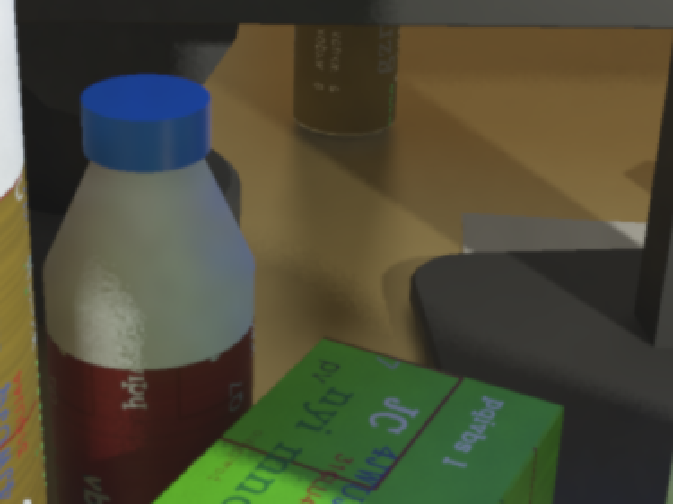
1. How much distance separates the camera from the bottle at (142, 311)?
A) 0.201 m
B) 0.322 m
B) 0.322 m
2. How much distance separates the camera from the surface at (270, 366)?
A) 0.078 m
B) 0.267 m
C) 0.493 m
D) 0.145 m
C) 0.493 m
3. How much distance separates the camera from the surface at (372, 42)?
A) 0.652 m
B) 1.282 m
A) 0.652 m
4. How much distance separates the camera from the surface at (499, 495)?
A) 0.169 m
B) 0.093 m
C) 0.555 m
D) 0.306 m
D) 0.306 m
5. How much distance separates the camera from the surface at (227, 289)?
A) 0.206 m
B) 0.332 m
B) 0.332 m
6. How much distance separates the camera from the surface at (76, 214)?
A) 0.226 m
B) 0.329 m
B) 0.329 m
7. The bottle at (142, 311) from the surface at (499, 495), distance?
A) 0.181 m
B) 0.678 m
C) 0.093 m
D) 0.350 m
C) 0.093 m
